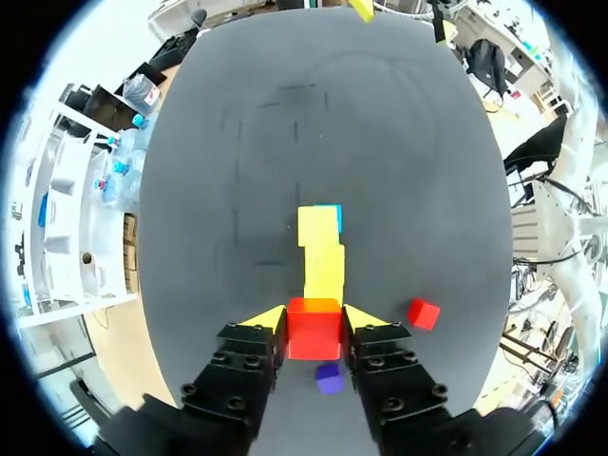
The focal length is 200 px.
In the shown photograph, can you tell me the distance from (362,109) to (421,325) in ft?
1.01

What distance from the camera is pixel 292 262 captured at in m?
0.24

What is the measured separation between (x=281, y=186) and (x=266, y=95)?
16.4cm

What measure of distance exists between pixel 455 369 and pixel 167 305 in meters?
0.51

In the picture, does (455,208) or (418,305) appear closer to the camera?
(418,305)

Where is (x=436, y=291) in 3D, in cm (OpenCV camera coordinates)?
(17.2, 8.2, 23.3)

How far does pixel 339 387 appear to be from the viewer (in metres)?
0.20

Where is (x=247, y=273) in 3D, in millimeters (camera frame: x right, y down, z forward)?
(-85, 53, 247)

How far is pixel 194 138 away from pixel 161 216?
0.14 meters

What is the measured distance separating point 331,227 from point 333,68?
295 mm

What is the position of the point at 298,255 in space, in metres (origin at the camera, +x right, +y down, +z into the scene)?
(-0.018, 0.028, 0.245)

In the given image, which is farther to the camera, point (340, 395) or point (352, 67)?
point (352, 67)

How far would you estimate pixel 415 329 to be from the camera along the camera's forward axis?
232 mm

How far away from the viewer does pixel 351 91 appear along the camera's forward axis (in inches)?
9.95

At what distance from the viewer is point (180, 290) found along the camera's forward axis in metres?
0.25

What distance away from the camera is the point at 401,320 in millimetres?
234

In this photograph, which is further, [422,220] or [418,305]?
[422,220]

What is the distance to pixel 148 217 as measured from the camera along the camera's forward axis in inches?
10.24

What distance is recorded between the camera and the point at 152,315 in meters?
0.25

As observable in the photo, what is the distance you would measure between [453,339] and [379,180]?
275 mm

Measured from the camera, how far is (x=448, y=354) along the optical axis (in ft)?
0.73
